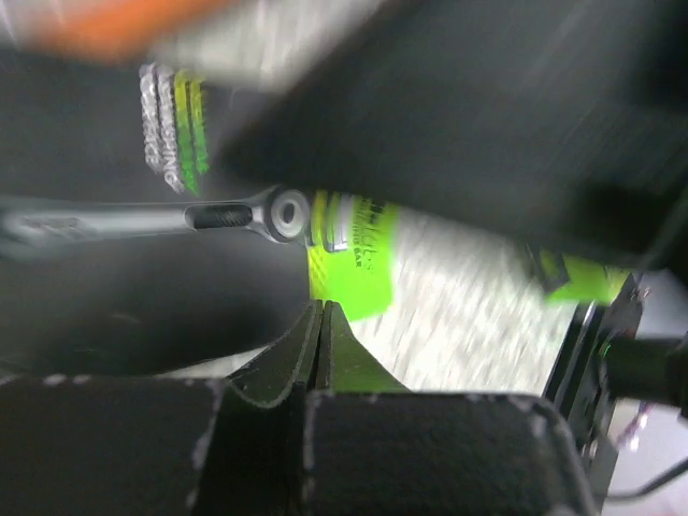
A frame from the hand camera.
Give the range difference of the spot at pixel (559, 389) relative to the spot at pixel (264, 296).
Options: 8.3 inches | 15.3 inches
Answer: 8.3 inches
Give the range difference of the spot at pixel (454, 356) relative to the spot at pixel (100, 71).
Options: 3.8 inches | 7.1 inches | 2.0 inches
Answer: 7.1 inches
how far away is the spot at pixel (605, 49) from the camera in this shot
Options: 2.6 inches | 5.5 inches
Answer: 2.6 inches
Please tell me the depth of the spot at pixel (470, 95) as seen from the camera.
Options: 2.9 inches | 2.0 inches | 1.0 inches | 1.4 inches
Answer: 2.9 inches
How far does the spot at pixel (446, 170) lie from the point of view of this shot?
Options: 3.2 inches | 4.5 inches
Answer: 3.2 inches
In the actual world, the spot at pixel (454, 356) is how far from the spot at pixel (100, 71)?
Options: 34.6 inches | 10.3 inches | 5.7 inches | 18.9 inches
Answer: 10.3 inches
